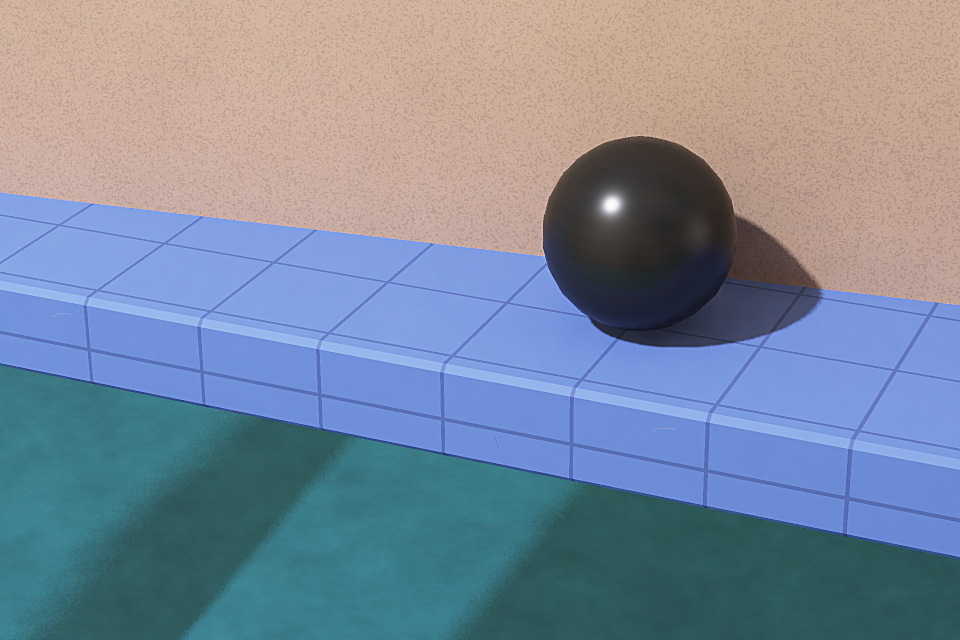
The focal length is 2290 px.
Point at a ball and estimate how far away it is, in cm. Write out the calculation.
Position in the image: (639, 233)
Edge pixels: (640, 136), (640, 330)
Apparent size = 330 - 136 = 194 px
Actual size ≈ 5.6 cm
Depth = focal length * actual size / apparent size = 2290 * 5.6 / 194 = 66.1 cm
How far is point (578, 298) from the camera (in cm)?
65.9
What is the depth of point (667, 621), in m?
1.88
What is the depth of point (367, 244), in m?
0.74
